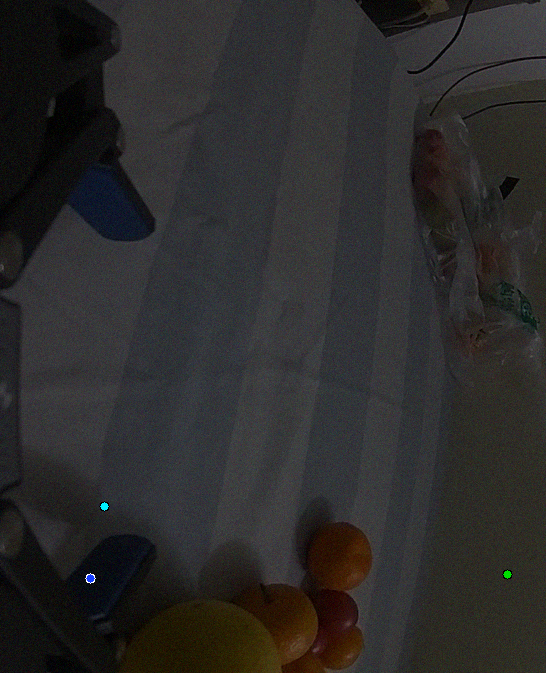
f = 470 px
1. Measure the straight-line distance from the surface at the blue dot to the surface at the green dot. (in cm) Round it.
45
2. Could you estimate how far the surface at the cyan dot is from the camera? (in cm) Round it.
15
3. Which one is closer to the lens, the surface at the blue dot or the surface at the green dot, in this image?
surface at the blue dot
